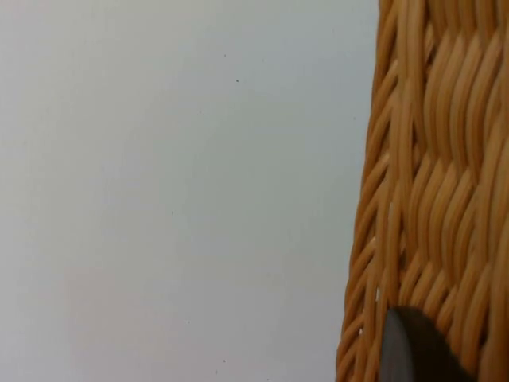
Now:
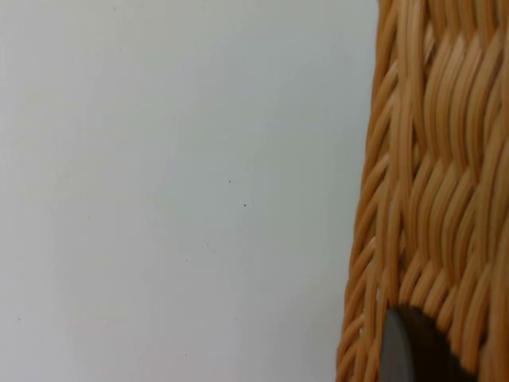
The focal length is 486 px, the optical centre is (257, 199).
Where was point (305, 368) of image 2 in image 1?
[283, 261]
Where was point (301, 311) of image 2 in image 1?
[283, 204]
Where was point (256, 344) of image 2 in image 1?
[239, 227]
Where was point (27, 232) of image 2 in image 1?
[43, 78]
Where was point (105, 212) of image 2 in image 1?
[112, 73]
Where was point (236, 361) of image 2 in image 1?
[219, 240]
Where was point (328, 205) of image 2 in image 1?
[314, 107]
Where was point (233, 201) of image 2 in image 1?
[227, 87]
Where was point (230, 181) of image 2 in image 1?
[226, 68]
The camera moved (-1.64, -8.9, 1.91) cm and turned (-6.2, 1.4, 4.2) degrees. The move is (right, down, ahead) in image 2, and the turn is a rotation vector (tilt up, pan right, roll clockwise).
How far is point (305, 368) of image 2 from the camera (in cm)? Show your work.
In image 1: (283, 261)
Lens distortion: small
With the camera's turn undone = (283, 261) rotated by (6.2, -1.4, -4.2) degrees = (273, 206)
Shift in y = 206 − 368 = -162 px
Pixels from centre = 206 − 199 = 7 px
Depth = (focal length × move down − pixels from centre × move ahead) ÷ shift = (486 × (-8.9) − 7 × 1.91) ÷ (-162) = (-4325.4 − 13.37) ÷ (-162) = -4338.77 ÷ (-162) = 26.8 cm
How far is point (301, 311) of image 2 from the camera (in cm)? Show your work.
In image 1: (283, 204)
Lens distortion: small
With the camera's turn undone = (283, 204) rotated by (6.2, -1.4, -4.2) degrees = (270, 150)
Shift in y = 150 − 311 = -161 px
Pixels from centre = 150 − 199 = -49 px
Depth = (focal length × move down − pixels from centre × move ahead) ÷ shift = (486 × (-8.9) − (-49) × 1.91) ÷ (-161) = (-4325.4 − (-93.59)) ÷ (-161) = -4231.81 ÷ (-161) = 26.3 cm
